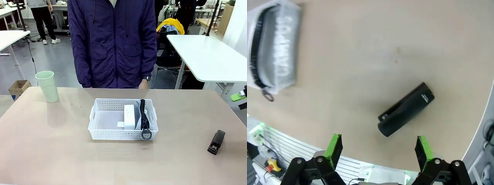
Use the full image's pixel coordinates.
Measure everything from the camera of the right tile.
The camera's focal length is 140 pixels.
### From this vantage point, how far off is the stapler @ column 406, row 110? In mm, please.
231 mm.

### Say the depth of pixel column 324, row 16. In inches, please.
10.3 in.

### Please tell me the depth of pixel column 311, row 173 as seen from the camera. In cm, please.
9.4 cm.

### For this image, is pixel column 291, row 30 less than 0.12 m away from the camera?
No.

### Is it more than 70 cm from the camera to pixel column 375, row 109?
No.

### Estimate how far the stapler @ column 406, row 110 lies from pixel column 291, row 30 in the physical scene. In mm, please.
301 mm.

